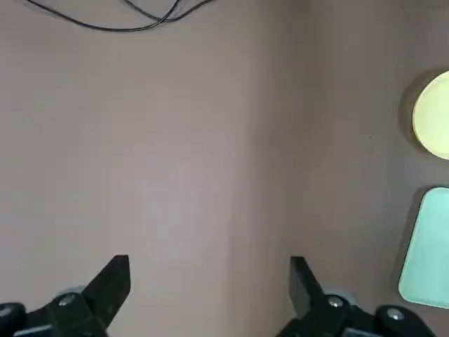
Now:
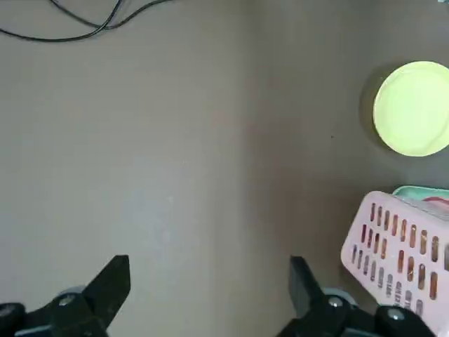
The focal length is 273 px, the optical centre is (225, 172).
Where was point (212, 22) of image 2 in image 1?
[265, 20]
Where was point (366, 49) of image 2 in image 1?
[411, 54]
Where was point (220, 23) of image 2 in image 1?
[273, 22]
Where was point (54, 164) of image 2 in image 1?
[107, 146]
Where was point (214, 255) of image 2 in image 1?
[250, 241]
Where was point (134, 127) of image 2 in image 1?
[184, 115]
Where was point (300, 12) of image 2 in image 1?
[350, 15]
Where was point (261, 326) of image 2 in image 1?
[288, 312]
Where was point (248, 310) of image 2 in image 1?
[278, 295]
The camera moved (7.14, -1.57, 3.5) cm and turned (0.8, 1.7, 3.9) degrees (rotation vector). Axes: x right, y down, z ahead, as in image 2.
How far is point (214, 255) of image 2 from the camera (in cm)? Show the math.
Same point in image 1: (250, 241)
Lens distortion: small
Corrected for the turn = (250, 241) rotated by (-0.8, -1.7, -3.9) degrees = (247, 243)
Shift in x = 247 − 214 = 33 px
Pixels from centre = 247 − 225 = 22 px
Depth = (focal length × move right − pixels from centre × move ahead) ÷ shift = (273 × 7.14 − 22 × 3.5) ÷ 33 = (1949.22 − 77) ÷ 33 = 1872.22 ÷ 33 = 56.7 cm
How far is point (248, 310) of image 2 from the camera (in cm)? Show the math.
Same point in image 1: (278, 295)
Lens distortion: small
Corrected for the turn = (278, 295) rotated by (-0.8, -1.7, -3.9) degrees = (278, 295)
Shift in x = 278 − 248 = 30 px
Pixels from centre = 278 − 225 = 53 px
Depth = (focal length × move right − pixels from centre × move ahead) ÷ shift = (273 × 7.14 − 53 × 3.5) ÷ 30 = (1949.22 − 185.5) ÷ 30 = 1763.72 ÷ 30 = 58.8 cm
